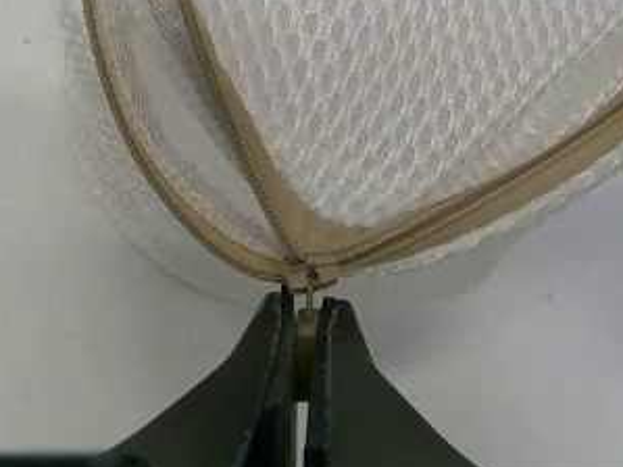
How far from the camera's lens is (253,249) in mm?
150

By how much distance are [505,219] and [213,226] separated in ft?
0.199

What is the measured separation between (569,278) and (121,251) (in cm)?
20.5

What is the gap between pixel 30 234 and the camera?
0.887ft

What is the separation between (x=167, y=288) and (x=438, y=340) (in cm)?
11.4

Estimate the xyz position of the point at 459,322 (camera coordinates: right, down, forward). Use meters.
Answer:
(0.062, 0.037, 0.339)

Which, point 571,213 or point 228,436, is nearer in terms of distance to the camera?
point 228,436

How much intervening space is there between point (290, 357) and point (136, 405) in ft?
0.569

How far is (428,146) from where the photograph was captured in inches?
6.35

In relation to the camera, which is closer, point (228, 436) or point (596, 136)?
point (228, 436)

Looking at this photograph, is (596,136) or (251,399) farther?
(596,136)

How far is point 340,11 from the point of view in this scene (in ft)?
0.514

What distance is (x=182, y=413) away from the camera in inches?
3.65

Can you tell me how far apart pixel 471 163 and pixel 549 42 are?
0.035m

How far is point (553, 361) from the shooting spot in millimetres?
357

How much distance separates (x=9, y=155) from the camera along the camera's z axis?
10.74 inches

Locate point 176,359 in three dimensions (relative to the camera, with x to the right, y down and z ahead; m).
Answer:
(-0.046, 0.043, 0.283)

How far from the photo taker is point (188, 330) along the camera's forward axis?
0.287m

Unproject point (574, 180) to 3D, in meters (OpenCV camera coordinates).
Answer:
(0.058, -0.012, 0.176)

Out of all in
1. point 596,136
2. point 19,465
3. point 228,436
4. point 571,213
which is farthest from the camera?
point 571,213

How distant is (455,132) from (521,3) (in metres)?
0.035

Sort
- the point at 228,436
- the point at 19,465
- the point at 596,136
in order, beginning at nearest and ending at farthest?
the point at 19,465
the point at 228,436
the point at 596,136

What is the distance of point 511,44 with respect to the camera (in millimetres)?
170
